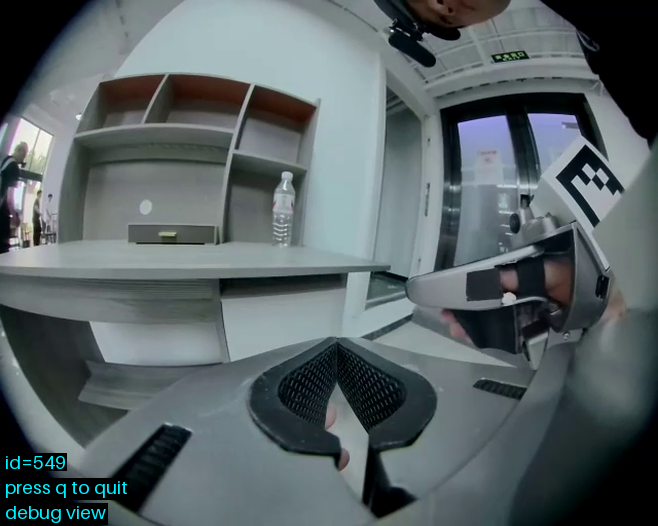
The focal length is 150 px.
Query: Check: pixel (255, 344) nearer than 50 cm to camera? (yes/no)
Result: Yes.
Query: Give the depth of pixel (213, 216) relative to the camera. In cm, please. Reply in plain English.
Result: 44.2 cm, roughly.
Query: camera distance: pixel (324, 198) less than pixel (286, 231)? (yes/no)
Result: No.
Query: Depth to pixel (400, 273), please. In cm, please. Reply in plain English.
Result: The depth is 192.2 cm.
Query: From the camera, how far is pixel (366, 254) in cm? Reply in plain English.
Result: Looks like 86.4 cm.
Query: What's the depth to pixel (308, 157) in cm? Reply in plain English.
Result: About 48.2 cm from the camera.
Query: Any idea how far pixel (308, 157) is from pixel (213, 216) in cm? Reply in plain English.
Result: I get 38.8 cm.
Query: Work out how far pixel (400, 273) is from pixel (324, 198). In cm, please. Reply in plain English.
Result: Estimated: 160.8 cm.
